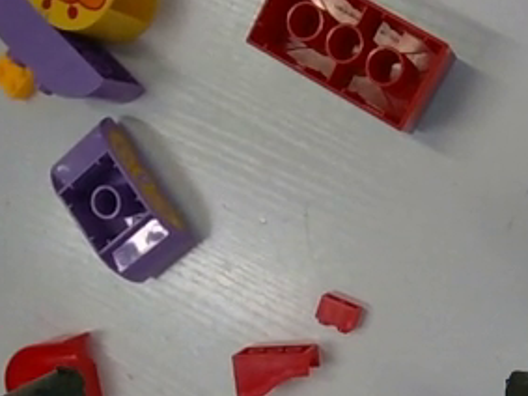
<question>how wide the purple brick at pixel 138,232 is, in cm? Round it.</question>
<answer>~4 centimetres</answer>
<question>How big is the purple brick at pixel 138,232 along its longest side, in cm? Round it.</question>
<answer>~6 centimetres</answer>
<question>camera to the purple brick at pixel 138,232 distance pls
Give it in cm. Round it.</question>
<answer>~29 centimetres</answer>
